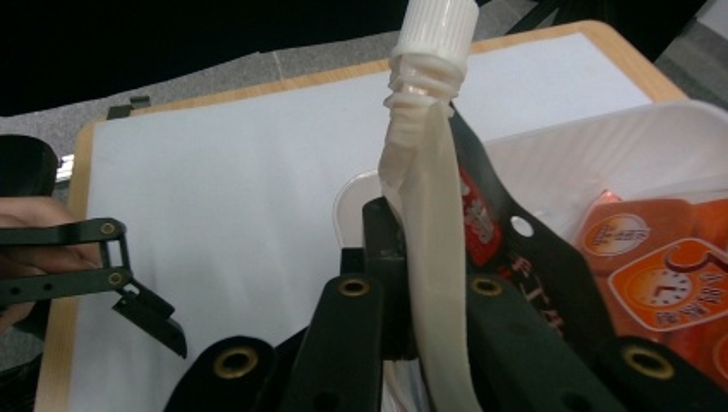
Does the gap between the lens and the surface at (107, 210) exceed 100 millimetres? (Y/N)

Y

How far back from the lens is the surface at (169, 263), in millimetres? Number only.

265

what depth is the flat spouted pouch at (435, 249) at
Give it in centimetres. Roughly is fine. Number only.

7

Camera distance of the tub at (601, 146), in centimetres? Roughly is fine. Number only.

24

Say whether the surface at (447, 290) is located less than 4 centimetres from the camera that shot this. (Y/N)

N

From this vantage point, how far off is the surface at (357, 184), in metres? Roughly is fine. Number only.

0.19

